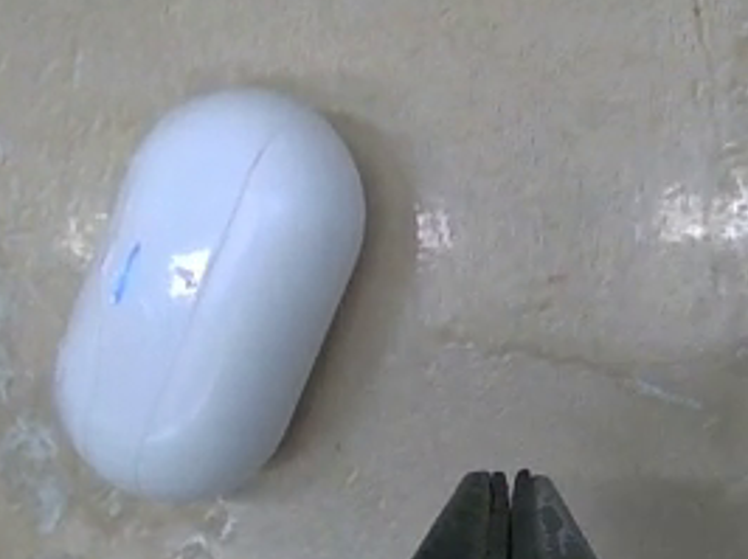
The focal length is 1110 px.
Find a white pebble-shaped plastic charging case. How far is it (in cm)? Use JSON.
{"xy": [209, 299], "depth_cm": 16.2}
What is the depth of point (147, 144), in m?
0.17
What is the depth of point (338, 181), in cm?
16.6
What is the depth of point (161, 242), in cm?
16.4
